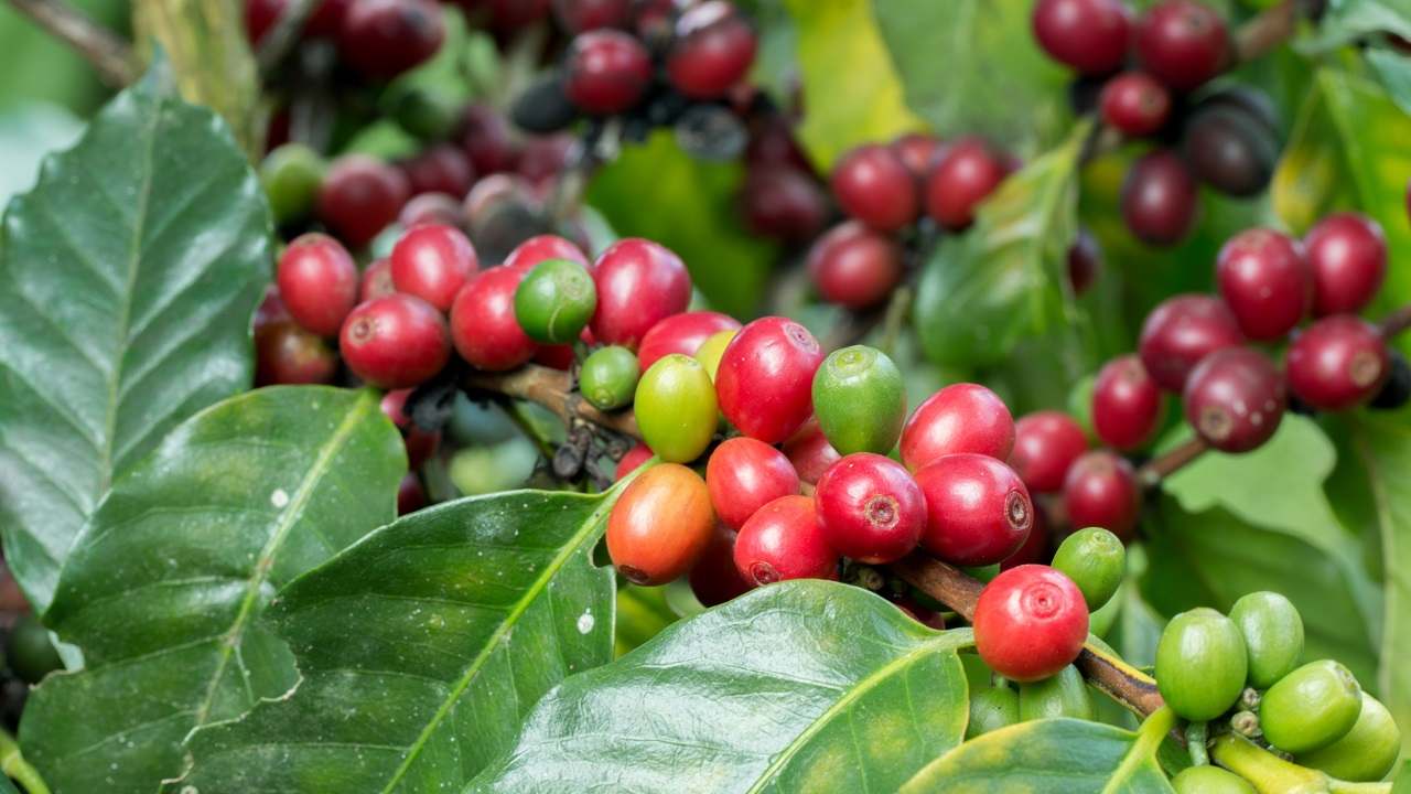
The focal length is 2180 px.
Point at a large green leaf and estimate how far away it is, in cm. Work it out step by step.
Position in the image: (755, 704)
Edges: (467, 789), (962, 669)
Size in pixels = sqrt((962 - 467)^2 + (789 - 669)^2) = 509 px
True size: about 6.0 cm
Distance from the camera = focal length * true size / size in pixels = 2180 * 6.0 / 509 = 25.7 cm
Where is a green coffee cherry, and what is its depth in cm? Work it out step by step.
Position in the image: (1201, 664)
Edges: (1198, 721), (1203, 608)
Size in pixels = sqrt((1203 - 1198)^2 + (721 - 608)^2) = 113 px
True size: about 1.3 cm
Distance from the camera = focal length * true size / size in pixels = 2180 * 1.3 / 113 = 25.1 cm
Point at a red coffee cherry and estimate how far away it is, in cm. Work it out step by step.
Position in the image: (767, 378)
Edges: (755, 437), (782, 317)
Size in pixels = sqrt((782 - 755)^2 + (437 - 317)^2) = 123 px
True size: about 1.6 cm
Distance from the camera = focal length * true size / size in pixels = 2180 * 1.6 / 123 = 28.4 cm
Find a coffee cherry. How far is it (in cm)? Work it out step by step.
Position in the image: (660, 524)
Edges: (631, 581), (689, 469)
Size in pixels = sqrt((689 - 631)^2 + (581 - 469)^2) = 126 px
True size: about 1.6 cm
Distance from the camera = focal length * true size / size in pixels = 2180 * 1.6 / 126 = 27.7 cm
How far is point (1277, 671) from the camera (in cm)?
25.5
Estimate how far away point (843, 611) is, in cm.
26.0
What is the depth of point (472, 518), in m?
0.28
